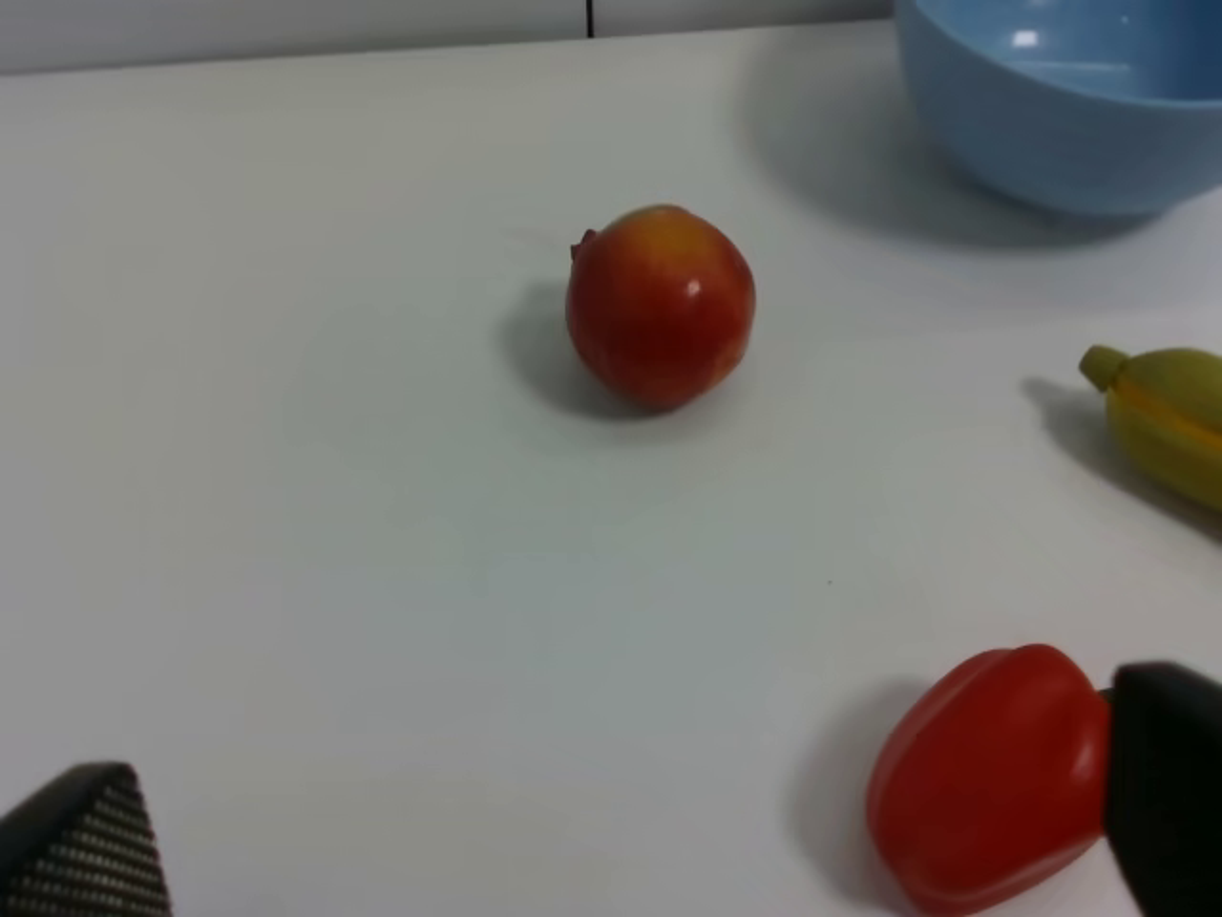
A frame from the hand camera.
narrower than 2 in, the red apple? (Y/N)
N
How far is the white table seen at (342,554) from where the picture was taken (inches)? Round it.
approx. 16 in
what depth is the red bell pepper at
(Unit: inches) Round it.
approx. 12 in
So how far is the light blue bowl seen at (1070,104) from the yellow corn cob seen at (1163,415) (inches)? Round it.
approx. 5 in
Depth estimate for the red apple, please. (Unit: inches) Round it.
approx. 17 in
